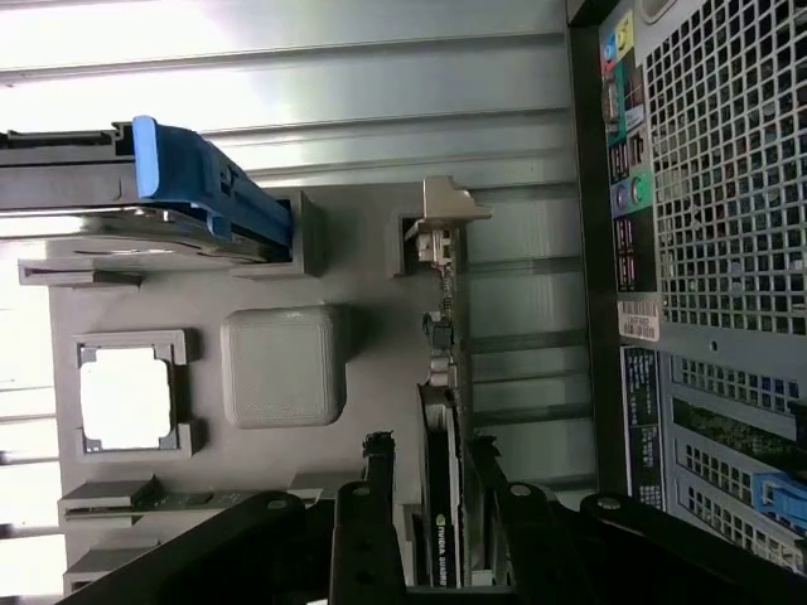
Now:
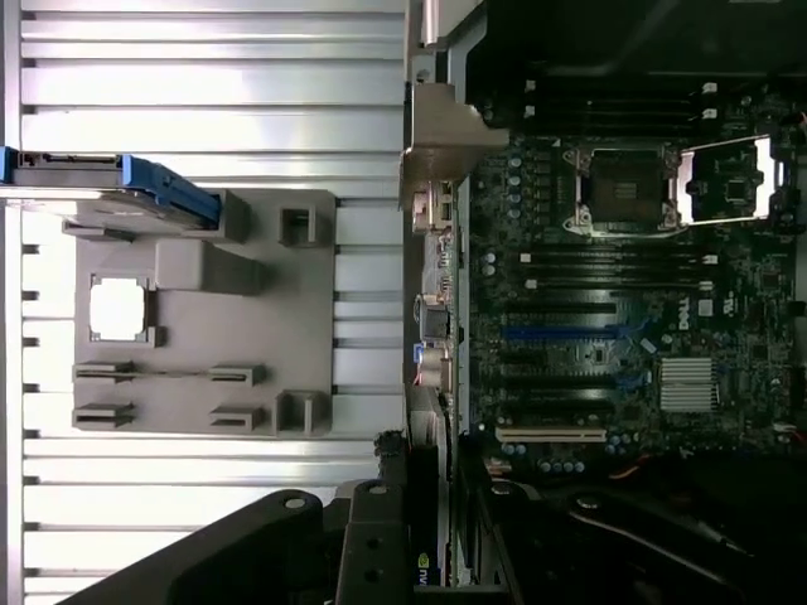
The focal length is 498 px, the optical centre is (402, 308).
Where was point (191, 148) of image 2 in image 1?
[221, 128]
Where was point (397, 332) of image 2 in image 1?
[572, 397]
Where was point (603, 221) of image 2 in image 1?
out of view
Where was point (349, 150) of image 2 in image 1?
[478, 116]
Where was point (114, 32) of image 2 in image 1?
out of view
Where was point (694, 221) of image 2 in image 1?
out of view
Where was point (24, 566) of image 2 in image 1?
out of view
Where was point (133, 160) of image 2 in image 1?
[160, 134]
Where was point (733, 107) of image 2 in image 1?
out of view
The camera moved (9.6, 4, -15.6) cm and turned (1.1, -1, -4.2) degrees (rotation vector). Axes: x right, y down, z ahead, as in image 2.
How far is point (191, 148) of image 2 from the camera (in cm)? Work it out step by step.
In image 1: (221, 128)
Lens distortion: small
With the camera's turn undone = (221, 128) rotated by (-1.1, 1, 4.2) degrees = (245, 128)
Parallax in x = 245 − 191 = 54 px
Pixels from centre = 245 − 402 = -157 px
Depth = (focal length × move right − pixels from centre × move ahead) ÷ parallax = (498 × 9.6 − (-157) × (-15.6)) ÷ 54 = (4780.8 − 2449.2) ÷ 54 = 2331.6 ÷ 54 = 43.2 cm
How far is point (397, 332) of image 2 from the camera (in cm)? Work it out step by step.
In image 1: (572, 397)
Lens distortion: small
With the camera's turn undone = (572, 397) rotated by (-1.1, 1, 4.2) degrees = (575, 420)
Parallax in x = 575 − 397 = 178 px
Pixels from centre = 575 − 402 = 173 px
Depth = (focal length × move right − pixels from centre × move ahead) ÷ parallax = (498 × 9.6 − 173 × (-15.6)) ÷ 178 = (4780.8 − (-2698.8)) ÷ 178 = 7479.6 ÷ 178 = 42.0 cm
